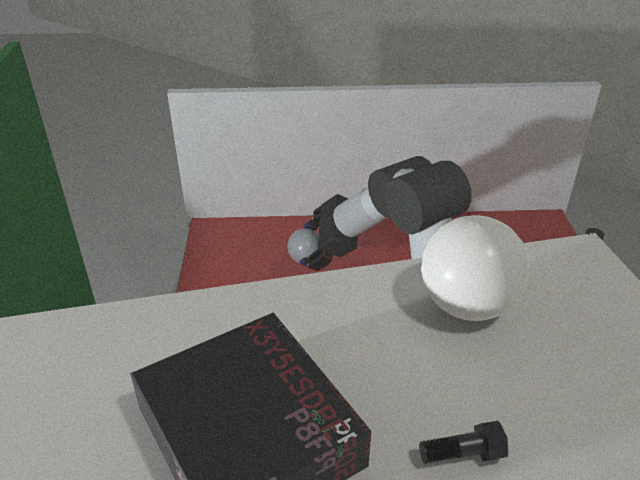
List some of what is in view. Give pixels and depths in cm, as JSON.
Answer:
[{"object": "bolt", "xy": [468, 444], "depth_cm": 27.7}, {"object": "ball", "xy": [302, 243], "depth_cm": 116.1}]

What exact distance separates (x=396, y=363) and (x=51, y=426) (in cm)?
16.9

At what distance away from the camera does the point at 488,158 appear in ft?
4.666

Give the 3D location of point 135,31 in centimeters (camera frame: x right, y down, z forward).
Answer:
(-125.2, -141.5, 434.2)

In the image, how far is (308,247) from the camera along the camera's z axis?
116.1cm

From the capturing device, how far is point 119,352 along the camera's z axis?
33.6cm

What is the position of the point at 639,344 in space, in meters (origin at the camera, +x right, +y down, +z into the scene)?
(0.170, 0.056, 0.340)

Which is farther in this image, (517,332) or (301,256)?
(301,256)

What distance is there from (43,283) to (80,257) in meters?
0.233

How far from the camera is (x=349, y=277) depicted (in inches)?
15.10

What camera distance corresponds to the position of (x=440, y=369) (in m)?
0.326

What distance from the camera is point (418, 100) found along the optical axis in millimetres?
1330

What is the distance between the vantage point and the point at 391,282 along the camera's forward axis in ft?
1.246

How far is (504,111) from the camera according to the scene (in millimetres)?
1354

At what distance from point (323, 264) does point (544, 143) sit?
619mm

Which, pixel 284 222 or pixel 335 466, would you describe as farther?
pixel 284 222

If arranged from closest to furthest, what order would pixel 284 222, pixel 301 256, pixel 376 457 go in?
pixel 376 457 < pixel 301 256 < pixel 284 222

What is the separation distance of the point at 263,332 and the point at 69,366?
0.344 ft
